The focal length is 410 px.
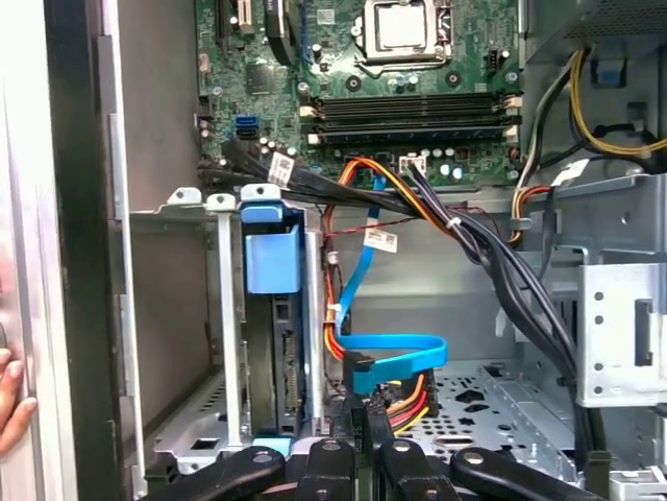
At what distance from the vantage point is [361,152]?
0.312 m

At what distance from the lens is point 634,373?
172mm

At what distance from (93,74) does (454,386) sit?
29.1cm

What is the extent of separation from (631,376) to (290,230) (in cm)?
16.0

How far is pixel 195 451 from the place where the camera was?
0.633ft

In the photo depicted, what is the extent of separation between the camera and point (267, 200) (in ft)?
0.594

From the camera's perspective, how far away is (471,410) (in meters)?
0.267

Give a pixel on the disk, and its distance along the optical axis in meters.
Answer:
(273, 343), 0.190 meters

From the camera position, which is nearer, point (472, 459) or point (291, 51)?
point (472, 459)

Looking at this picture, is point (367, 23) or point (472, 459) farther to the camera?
point (367, 23)

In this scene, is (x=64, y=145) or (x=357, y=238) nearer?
(x=64, y=145)

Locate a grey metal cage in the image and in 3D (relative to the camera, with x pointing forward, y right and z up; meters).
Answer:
(208, 312), at (0.338, -0.101, -0.046)

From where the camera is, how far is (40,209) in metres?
0.347

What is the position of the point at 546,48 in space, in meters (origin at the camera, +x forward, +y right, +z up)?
(0.291, 0.153, 0.148)

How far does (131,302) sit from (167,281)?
0.290ft

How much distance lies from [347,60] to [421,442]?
26.8 cm

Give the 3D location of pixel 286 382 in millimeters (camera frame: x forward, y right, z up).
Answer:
(191, -21, -58)

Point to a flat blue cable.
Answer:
(391, 365)

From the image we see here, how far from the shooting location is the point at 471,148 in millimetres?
311

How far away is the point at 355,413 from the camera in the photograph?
5.90 inches
